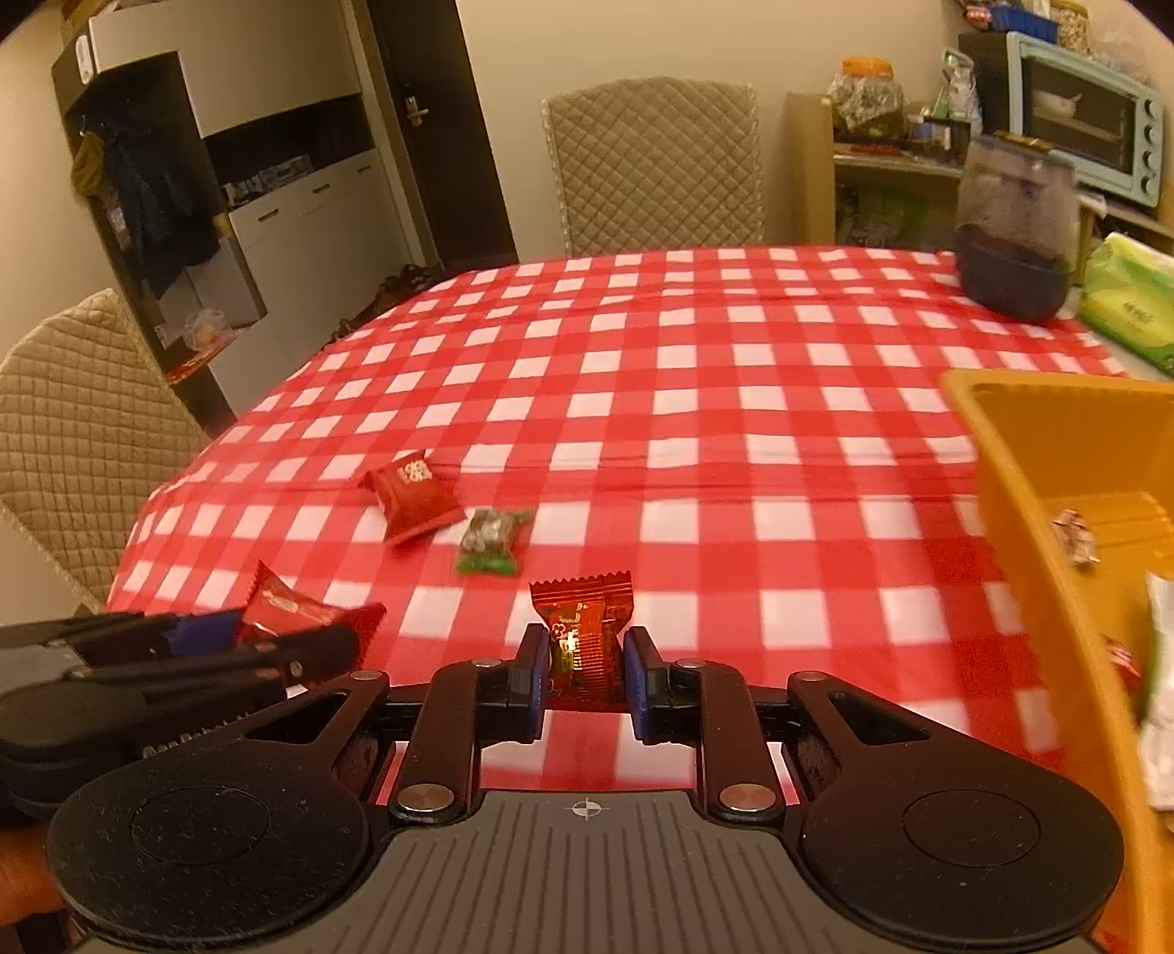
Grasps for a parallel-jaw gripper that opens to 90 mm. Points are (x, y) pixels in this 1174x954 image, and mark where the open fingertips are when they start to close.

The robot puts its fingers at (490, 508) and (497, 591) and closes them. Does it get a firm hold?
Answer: Yes

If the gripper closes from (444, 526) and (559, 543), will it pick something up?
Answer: Yes

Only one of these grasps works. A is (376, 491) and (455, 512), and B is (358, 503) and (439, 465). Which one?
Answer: B

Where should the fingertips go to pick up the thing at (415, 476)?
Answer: [[368, 525], [460, 476]]

